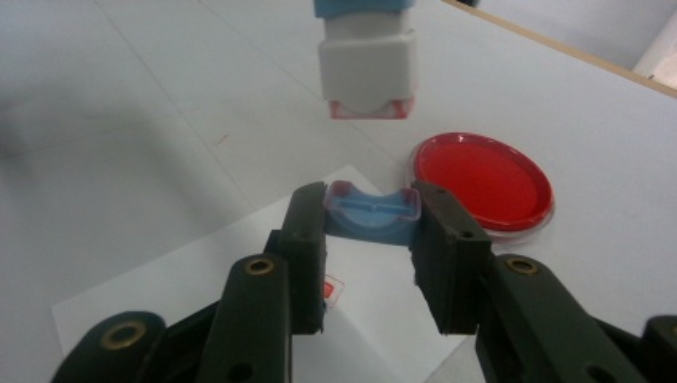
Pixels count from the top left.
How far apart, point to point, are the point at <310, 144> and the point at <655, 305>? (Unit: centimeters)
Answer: roughly 19.1 centimeters
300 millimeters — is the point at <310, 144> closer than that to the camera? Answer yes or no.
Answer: yes
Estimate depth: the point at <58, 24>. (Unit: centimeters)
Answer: Around 29.1 centimeters.
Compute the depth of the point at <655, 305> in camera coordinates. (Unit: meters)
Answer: The camera is 0.159 meters from the point at <655, 305>.
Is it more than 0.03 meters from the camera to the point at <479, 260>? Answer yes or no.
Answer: yes
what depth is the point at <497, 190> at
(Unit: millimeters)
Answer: Depth: 185 millimeters.
